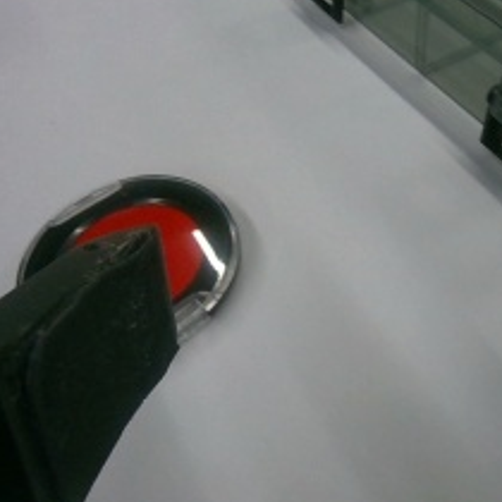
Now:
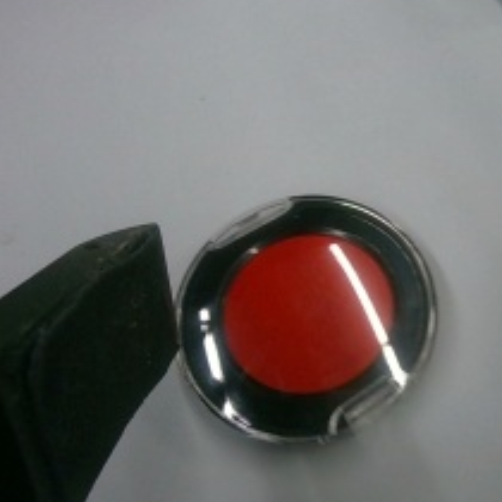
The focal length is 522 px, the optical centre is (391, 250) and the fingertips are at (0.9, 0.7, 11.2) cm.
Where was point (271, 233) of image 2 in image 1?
[103, 206]
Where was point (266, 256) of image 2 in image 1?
[101, 225]
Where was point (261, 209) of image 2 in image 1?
[95, 190]
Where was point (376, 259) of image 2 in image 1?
[194, 217]
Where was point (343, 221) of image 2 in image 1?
[165, 192]
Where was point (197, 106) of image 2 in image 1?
[46, 126]
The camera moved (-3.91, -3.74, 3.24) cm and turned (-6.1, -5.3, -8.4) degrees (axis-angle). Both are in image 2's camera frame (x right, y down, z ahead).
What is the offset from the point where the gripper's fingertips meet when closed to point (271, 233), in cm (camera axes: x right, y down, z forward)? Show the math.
Match in image 1: (103, 206)
Lens distortion: small
Without the rotation = (103, 206) rotated by (6.1, 5.3, 8.4) degrees = (171, 115)
Disparity in y = 115 - 233 = -118 px
Pixels from centre = 115 - 250 = -135 px
Depth = (focal length * move down - pixels from centre * move ahead) / disparity = (522 * (-3.74) - (-135) * 3.24) / (-118) = (-1952.28 - (-437.4)) / (-118) = -1514.88 / (-118) = 12.8 cm
Right of the camera = (x - centre x) * depth / focal length = (271 - 391) * 12.8 / 522 = -2.9 cm
Down from the camera = (y - centre y) * depth / focal length = (233 - 250) * 12.8 / 522 = -0.4 cm
Offset = (right, down, depth) - fingertips = (-2.9, -0.4, 12.8) - (0.9, 0.7, 11.2) = (-3.8, -1.1, 1.6) cm
Is that point where the fingertips would close? no
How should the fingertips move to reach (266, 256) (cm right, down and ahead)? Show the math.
Match in image 1: (101, 225)
Lens distortion: small
Without the rotation = (101, 225) rotated by (6.1, 5.3, 8.4) degrees = (168, 134)
Disparity in y = 134 - 256 = -122 px
Pixels from centre = 134 - 250 = -116 px
Depth = (focal length * move down - pixels from centre * move ahead) / disparity = (522 * (-3.74) - (-116) * 3.24) / (-122) = (-1952.28 - (-375.84)) / (-122) = -1576.44 / (-122) = 12.9 cm
Right of the camera = (x - centre x) * depth / focal length = (266 - 391) * 12.9 / 522 = -3.1 cm
Down from the camera = (y - centre y) * depth / focal length = (256 - 250) * 12.9 / 522 = 0.1 cm
Offset = (right, down, depth) - fingertips = (-3.1, 0.1, 12.9) - (0.9, 0.7, 11.2) = (-4.0, -0.6, 1.7) cm
Is that point where the fingertips would close? no
